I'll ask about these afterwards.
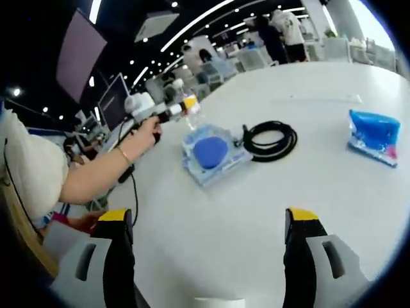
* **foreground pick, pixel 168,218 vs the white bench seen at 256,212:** The white bench seen at 256,212.
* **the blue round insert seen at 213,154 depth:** 28.9 cm.
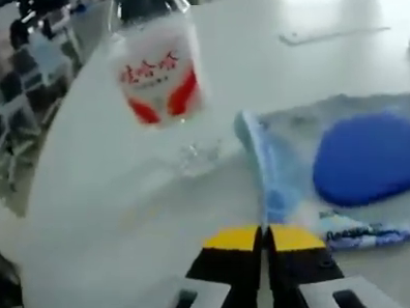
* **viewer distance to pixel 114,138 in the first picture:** 48.1 cm.
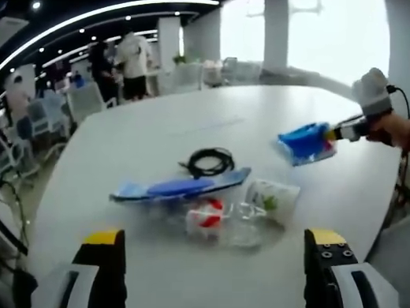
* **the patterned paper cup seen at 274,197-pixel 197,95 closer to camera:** The patterned paper cup seen at 274,197.
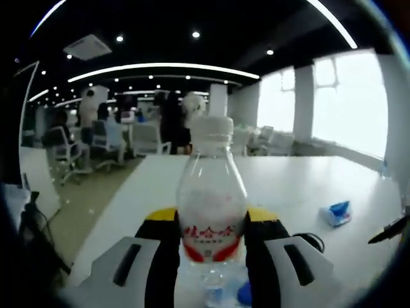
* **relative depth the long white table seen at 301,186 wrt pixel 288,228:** 24.1 cm.
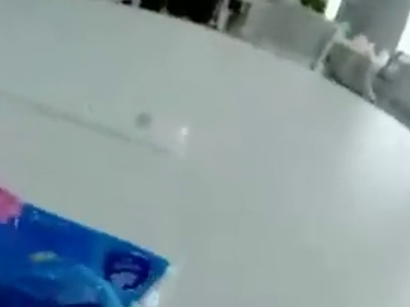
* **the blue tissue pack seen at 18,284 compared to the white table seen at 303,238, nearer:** The blue tissue pack.
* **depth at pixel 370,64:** 253.0 cm.
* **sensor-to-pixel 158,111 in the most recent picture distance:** 32.7 cm.
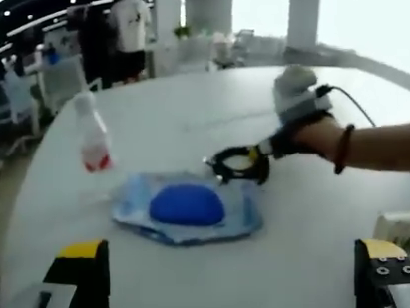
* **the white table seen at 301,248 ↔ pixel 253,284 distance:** 8.2 cm.
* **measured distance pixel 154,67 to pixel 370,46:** 278.7 cm.
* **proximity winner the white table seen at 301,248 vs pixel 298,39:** The white table seen at 301,248.
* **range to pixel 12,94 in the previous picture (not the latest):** 27.4 cm.
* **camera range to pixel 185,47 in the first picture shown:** 265.7 cm.
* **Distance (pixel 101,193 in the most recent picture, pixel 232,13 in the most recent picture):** 471.2 cm.
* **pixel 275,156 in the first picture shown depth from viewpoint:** 21.0 cm.
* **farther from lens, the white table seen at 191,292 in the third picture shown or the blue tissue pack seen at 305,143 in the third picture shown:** The blue tissue pack.
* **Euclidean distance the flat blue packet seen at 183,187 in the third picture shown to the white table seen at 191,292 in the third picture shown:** 15.4 cm.
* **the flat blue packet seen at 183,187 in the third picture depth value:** 24.9 cm.
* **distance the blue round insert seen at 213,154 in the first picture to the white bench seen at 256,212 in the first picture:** 15.7 cm.
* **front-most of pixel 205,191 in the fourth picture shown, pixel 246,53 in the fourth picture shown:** Pixel 205,191 in the fourth picture shown.
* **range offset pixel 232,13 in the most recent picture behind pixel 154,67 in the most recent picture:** 105.4 cm.
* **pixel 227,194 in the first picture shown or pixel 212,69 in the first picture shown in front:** Pixel 227,194 in the first picture shown.
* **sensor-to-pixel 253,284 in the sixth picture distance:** 20.5 cm.
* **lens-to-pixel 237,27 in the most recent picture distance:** 383.1 cm.
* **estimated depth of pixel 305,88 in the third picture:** 139.0 cm.
